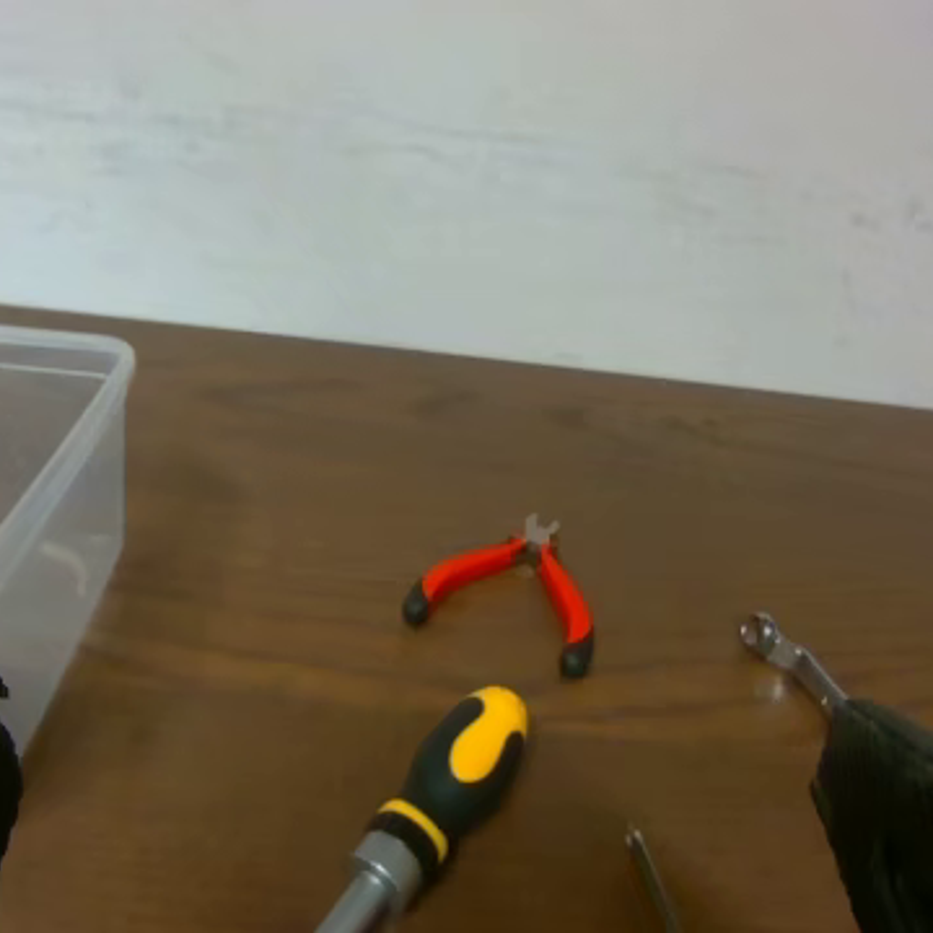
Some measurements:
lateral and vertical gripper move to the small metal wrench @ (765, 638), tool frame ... right 16 centimeters, down 16 centimeters
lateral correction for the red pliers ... right
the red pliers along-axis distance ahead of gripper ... 29 centimeters
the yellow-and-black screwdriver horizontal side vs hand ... right
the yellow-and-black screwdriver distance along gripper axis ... 14 centimeters
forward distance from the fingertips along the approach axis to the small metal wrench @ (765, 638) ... 24 centimeters
